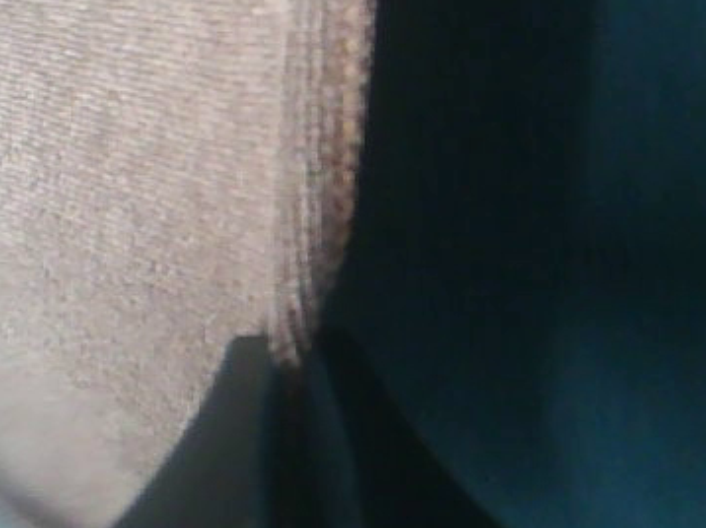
Is the spot at column 70, row 134 nearer the camera than the spot at column 452, row 32, or is it the reverse?
Answer: The spot at column 452, row 32
Point to the hem, then give the depth in m.
Answer: column 284, row 355, 0.11 m
Work out how far the spot at column 434, row 30 is from the spot at column 651, row 359. Roughly is fine.
Answer: 0.05 m
